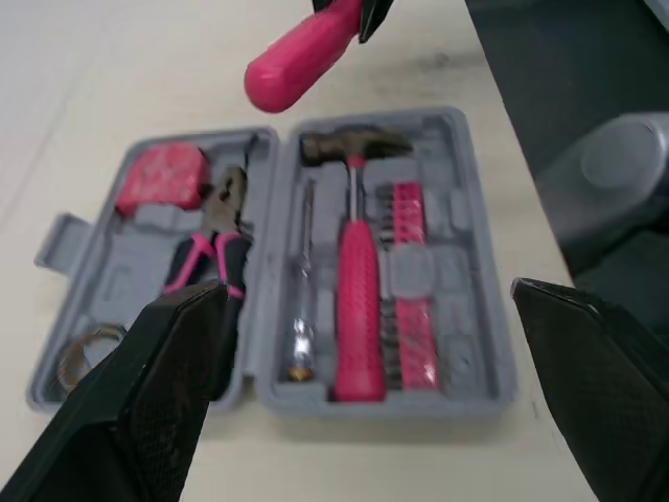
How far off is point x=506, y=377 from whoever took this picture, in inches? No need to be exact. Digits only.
7
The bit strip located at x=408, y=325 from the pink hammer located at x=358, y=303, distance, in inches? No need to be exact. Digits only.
1
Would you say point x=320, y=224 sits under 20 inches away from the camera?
yes
